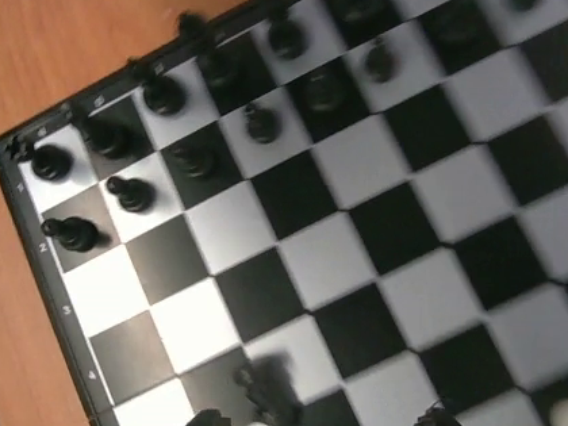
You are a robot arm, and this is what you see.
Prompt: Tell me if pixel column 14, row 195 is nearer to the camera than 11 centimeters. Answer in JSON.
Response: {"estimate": false}

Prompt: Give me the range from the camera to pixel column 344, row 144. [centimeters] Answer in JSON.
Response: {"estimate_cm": 23.0}

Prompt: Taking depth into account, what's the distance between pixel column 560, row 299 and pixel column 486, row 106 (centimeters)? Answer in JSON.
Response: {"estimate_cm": 8.5}

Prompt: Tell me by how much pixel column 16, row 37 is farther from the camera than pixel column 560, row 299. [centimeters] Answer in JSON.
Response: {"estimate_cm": 9.2}

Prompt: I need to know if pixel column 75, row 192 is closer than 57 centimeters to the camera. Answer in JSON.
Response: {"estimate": true}

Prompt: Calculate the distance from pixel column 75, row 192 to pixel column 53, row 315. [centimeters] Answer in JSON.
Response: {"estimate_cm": 5.7}

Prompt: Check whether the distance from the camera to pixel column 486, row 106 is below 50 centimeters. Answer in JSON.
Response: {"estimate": true}

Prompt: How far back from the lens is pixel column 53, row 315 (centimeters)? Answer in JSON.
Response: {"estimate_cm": 24.2}

